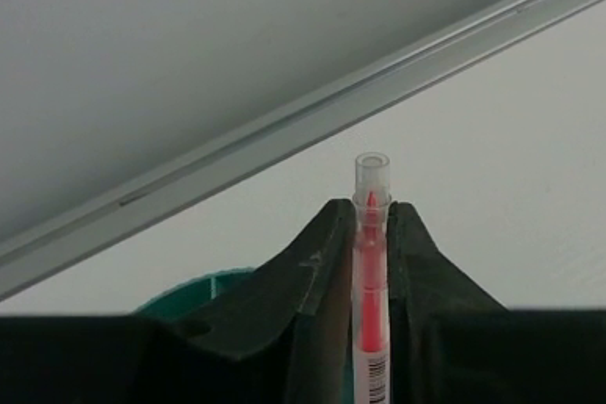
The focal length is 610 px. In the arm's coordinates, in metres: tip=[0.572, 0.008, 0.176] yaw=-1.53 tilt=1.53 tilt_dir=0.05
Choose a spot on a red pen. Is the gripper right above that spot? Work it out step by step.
Red pen: at (373, 351)
Going straight down, the gripper lands at: (368, 216)
Error right in the picture ≈ -0.005 m
Error up in the picture ≈ -0.025 m
Picture right, in the arm's axes = (cos(yaw), sin(yaw)) = (cos(-1.53), sin(-1.53)) = (0.041, -0.999)
Picture up, in the arm's axes = (-sin(yaw), cos(yaw)) = (0.999, 0.041)
Move = error right × picture right + error up × picture up = -0.005 × (0.041, -0.999) + (-0.025) × (0.999, 0.041) = (-0.025, 0.004) m
Target = tip + move = (0.572, 0.008) + (-0.025, 0.004) = (0.547, 0.012) m
Distance to move = √((-0.025)² + 0.004²) = 0.025 m
Lined up (within 0.02 m)? 0.025 ≥ 0.02, so no
